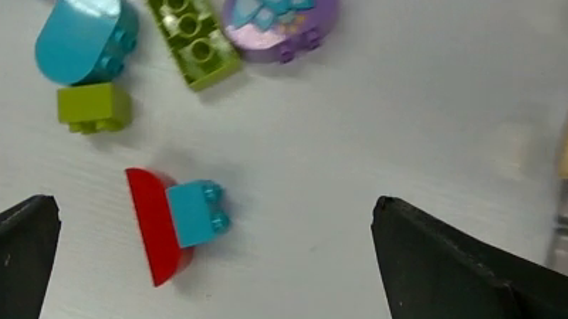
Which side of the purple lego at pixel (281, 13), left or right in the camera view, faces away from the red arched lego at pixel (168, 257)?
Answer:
right
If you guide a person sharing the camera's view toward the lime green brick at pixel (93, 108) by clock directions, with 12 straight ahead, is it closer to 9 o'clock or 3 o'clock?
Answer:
9 o'clock
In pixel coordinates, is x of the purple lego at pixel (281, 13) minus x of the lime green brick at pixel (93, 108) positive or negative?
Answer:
positive
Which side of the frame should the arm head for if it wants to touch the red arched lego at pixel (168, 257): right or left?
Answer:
left
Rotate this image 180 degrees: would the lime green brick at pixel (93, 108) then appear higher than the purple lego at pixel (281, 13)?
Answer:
yes
